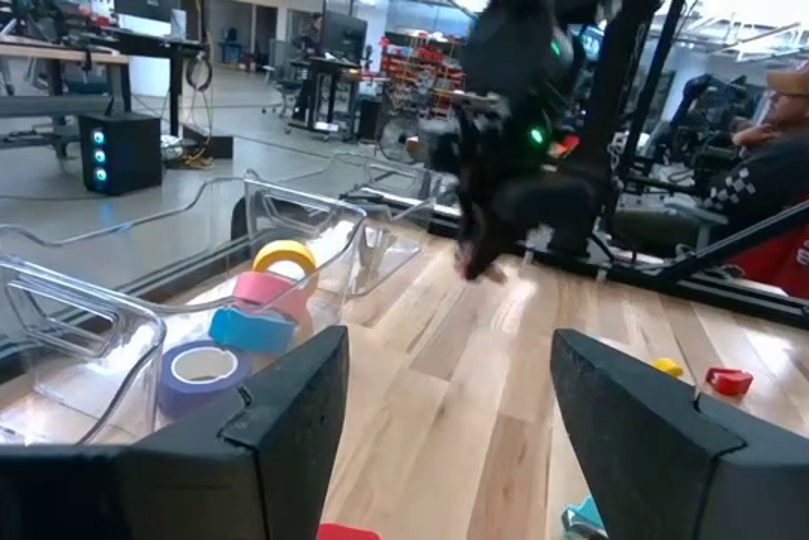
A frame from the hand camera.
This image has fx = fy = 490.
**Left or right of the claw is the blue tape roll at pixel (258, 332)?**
Left, I think.

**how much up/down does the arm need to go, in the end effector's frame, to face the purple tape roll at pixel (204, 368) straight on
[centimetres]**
11.9 cm down relative to the gripper axis.

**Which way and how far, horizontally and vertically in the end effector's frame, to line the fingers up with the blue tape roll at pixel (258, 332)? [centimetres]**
You'd move 12.5 cm left and 11.0 cm down.

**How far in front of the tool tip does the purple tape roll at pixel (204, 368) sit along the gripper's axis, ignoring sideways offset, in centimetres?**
About 19.4 cm, forward only.

